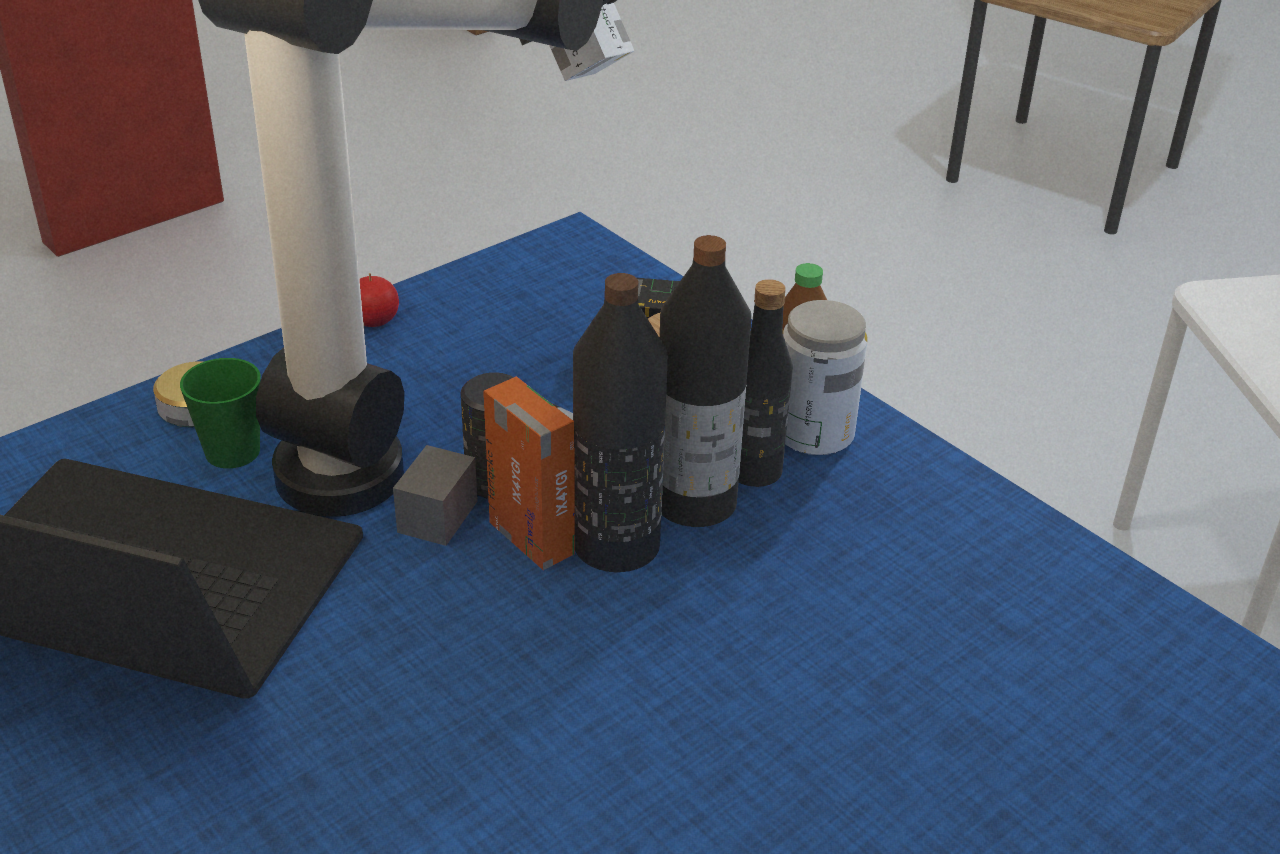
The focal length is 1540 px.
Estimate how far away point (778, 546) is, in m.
1.567
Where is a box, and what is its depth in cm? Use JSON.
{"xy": [530, 471], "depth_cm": 147.0}
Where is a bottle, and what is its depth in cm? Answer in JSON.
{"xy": [766, 389], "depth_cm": 156.5}
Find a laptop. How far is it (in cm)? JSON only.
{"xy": [155, 592], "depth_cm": 125.9}
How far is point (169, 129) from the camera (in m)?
3.190
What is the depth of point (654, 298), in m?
1.787
